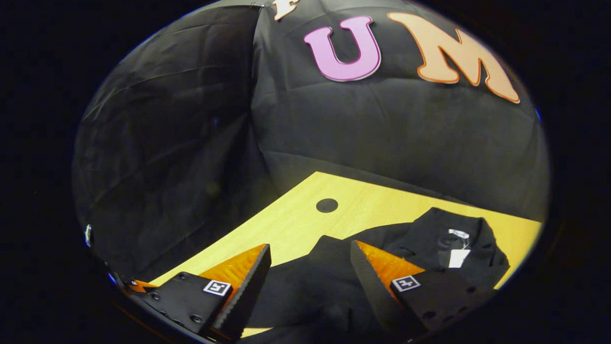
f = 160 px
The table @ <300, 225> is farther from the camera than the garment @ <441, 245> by 5.1 in.
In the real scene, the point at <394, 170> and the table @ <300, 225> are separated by 13.9 in, point to point.
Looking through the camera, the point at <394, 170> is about 18.6 in away.
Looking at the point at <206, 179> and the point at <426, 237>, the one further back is the point at <206, 179>.
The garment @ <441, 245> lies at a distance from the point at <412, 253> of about 3.0 in.
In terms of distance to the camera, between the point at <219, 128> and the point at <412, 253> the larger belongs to the point at <219, 128>.
